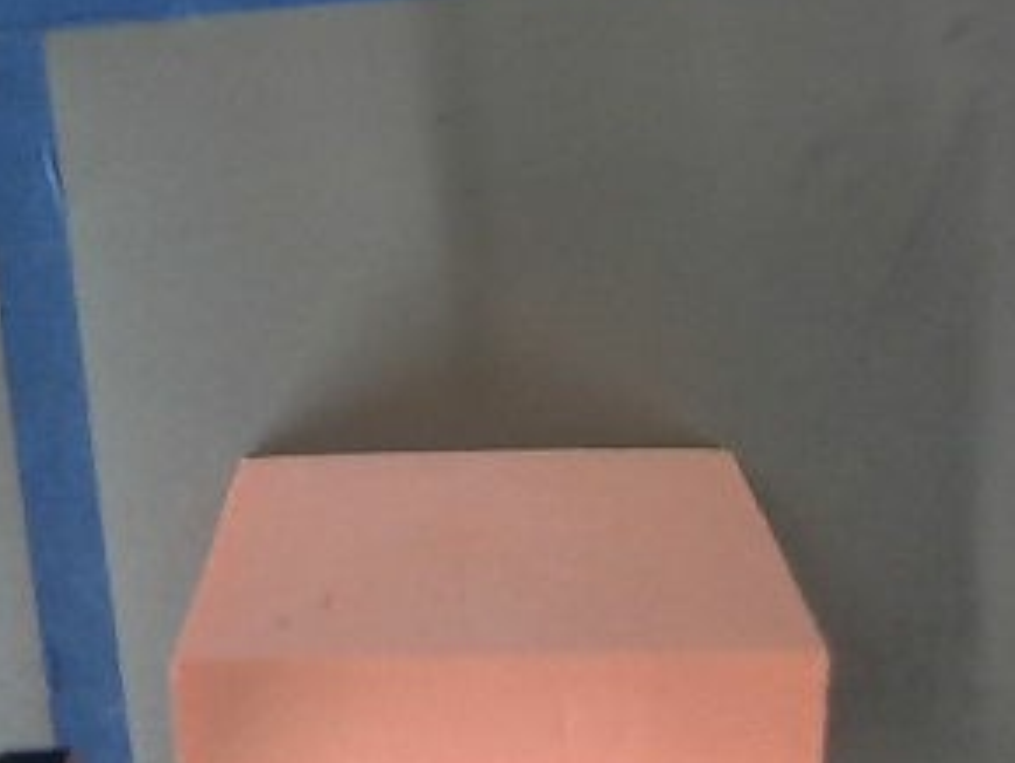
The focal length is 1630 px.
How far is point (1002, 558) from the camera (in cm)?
20.5
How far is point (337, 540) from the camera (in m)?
0.175
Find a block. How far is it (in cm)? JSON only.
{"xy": [502, 694], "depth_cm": 14.8}
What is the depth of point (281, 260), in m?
0.201
